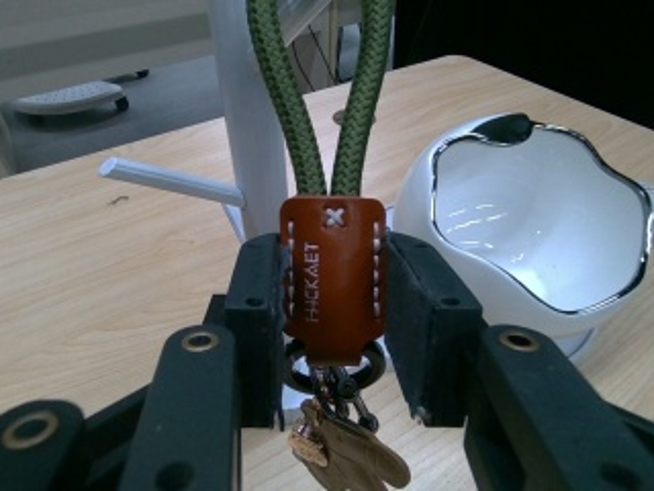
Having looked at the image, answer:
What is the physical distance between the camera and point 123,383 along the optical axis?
0.844ft

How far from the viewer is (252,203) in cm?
17.3

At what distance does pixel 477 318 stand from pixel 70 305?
0.31 m

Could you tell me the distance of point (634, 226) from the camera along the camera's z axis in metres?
0.25

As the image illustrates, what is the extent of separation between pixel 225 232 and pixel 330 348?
28.4 centimetres

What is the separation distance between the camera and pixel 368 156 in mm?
452

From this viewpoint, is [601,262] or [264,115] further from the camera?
[601,262]

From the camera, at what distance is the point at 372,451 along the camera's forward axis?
9.3 centimetres

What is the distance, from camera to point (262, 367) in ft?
0.24

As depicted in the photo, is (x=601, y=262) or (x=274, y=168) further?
(x=601, y=262)

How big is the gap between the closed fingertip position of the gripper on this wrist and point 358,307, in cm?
2.4

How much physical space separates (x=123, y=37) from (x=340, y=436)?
159.9 centimetres

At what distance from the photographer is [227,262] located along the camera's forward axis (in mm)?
335

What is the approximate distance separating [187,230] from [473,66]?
46.9cm

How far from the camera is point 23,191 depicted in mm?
399

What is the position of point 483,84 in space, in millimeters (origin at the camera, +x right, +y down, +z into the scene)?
(197, -204, 582)

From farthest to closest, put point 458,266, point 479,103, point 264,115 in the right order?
point 479,103 → point 458,266 → point 264,115

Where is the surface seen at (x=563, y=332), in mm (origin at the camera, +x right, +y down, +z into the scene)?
(118, 44, 234)

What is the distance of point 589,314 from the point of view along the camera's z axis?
227 millimetres

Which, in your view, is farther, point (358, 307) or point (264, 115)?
point (264, 115)

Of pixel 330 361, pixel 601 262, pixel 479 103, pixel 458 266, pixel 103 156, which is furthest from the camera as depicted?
pixel 479 103

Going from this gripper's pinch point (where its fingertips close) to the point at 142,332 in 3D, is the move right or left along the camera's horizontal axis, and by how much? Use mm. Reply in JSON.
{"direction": "left", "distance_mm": 123}

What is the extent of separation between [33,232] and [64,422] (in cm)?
37.0

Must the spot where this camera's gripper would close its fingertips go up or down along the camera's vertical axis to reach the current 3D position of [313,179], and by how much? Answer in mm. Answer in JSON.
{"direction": "up", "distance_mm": 22}

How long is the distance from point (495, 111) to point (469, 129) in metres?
0.31

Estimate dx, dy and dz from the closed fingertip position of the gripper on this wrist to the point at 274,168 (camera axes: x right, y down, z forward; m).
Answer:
(-0.020, -0.037, 0.053)

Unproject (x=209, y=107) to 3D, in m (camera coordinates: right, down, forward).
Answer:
(-0.550, -0.643, 2.023)
